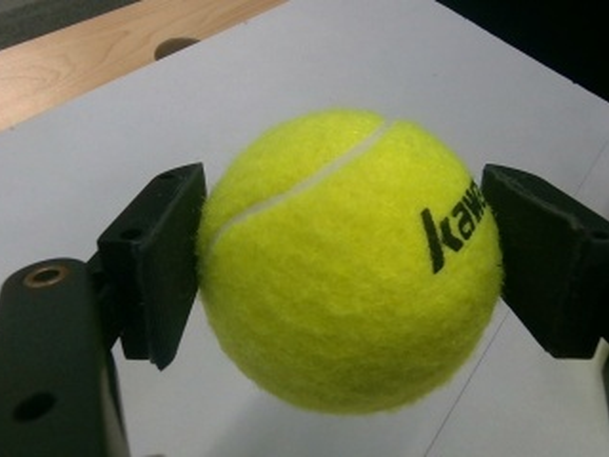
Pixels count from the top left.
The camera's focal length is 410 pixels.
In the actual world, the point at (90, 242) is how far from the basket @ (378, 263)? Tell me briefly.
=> This photo doesn't show any basket.
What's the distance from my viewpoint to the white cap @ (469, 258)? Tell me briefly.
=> I'd need a view that shows the white cap, and this one doesn't.
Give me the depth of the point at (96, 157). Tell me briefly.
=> Around 25.7 centimetres.
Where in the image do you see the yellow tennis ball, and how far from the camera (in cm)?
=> (351, 261), 5.8 centimetres
